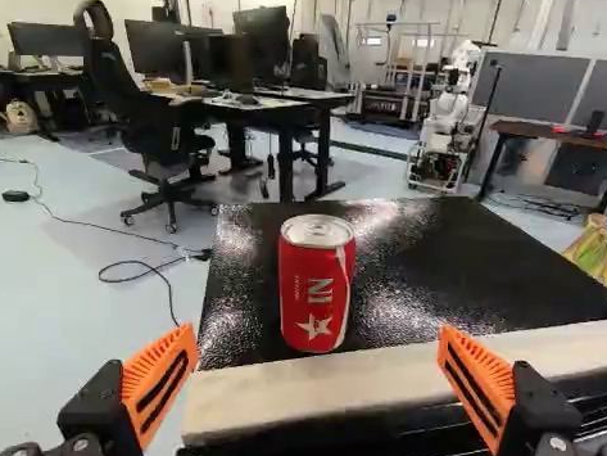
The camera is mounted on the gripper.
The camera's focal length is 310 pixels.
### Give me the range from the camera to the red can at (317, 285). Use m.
0.22

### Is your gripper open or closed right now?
It's open.

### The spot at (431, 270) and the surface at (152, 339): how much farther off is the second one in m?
0.88

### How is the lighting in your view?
The room is brightly lit, with shiny reflections on the black tabletop.

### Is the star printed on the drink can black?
No, the star on the can is white.

